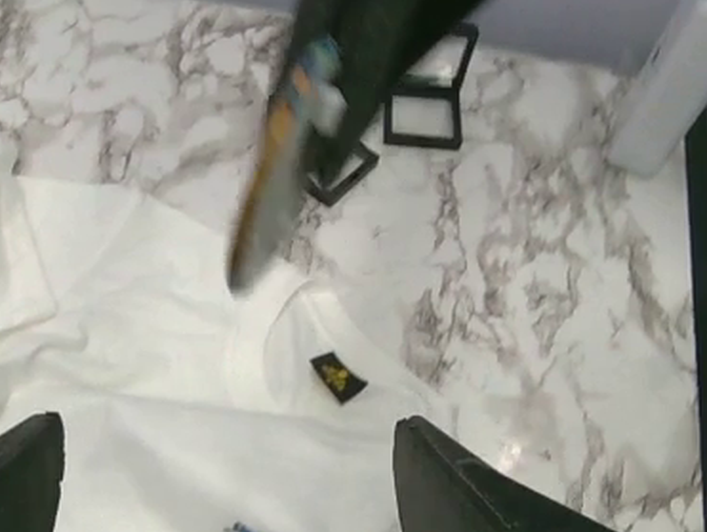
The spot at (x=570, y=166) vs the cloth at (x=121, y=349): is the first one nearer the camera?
No
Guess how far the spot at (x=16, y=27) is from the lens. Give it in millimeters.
729 millimeters
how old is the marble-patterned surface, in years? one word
Unknown
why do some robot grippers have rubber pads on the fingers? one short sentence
Rubber pads add friction so objects are less likely to slip.
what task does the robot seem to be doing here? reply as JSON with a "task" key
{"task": "handling or folding a white shirt on a table"}
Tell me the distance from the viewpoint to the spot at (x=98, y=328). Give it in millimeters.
538 millimeters
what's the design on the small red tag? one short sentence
The small tag is black rather than red, and it has a yellow design.
